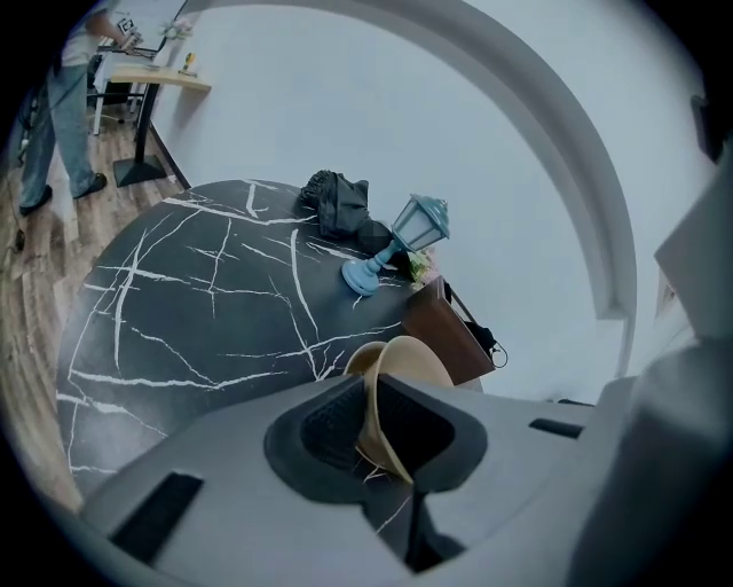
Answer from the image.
Tell me the distance from the viewpoint to the black bag seen at x=339, y=200.
Options: 20.3 cm | 44.0 cm | 29.8 cm
29.8 cm
At what distance from the camera does the spot at pixel x=285, y=213 appear?
Options: 8.5 cm | 27.0 cm | 15.2 cm
27.0 cm
Please determine whether the spot at pixel x=467, y=323 is closer to the camera than the spot at pixel x=498, y=235.
Options: Yes | No
Yes
Range to the spot at pixel x=320, y=352?
Options: 17.6 cm | 37.4 cm | 8.3 cm
17.6 cm
Please determine how far apart the spot at pixel x=285, y=213 and the black bag seen at x=339, y=200 are.
Options: 10.1 cm | 16.7 cm
10.1 cm
Need depth of the spot at pixel x=396, y=303 from the camera.
Options: 36.2 cm | 11.9 cm | 20.8 cm | 6.8 cm
36.2 cm
Which one is more distant from the lens: the spot at pixel x=277, y=319 or the spot at pixel x=251, y=347?
Options: the spot at pixel x=277, y=319 | the spot at pixel x=251, y=347
the spot at pixel x=277, y=319
For the log: distance between the spot at pixel x=251, y=347 and the spot at pixel x=467, y=323?
Options: 37.6 cm | 21.7 cm
37.6 cm
